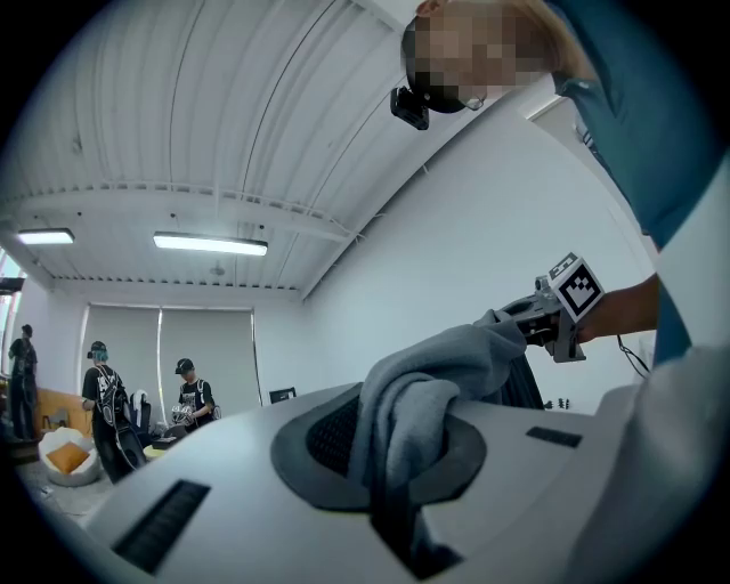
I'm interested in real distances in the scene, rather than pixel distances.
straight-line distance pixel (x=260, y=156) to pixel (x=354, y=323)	202 centimetres
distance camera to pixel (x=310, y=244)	226 centimetres
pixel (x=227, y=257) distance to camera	196 centimetres
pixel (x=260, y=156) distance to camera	105 centimetres
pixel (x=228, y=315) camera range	257 centimetres
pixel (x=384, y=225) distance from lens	181 centimetres
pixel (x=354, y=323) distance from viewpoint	221 centimetres
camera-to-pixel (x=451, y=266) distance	127 centimetres
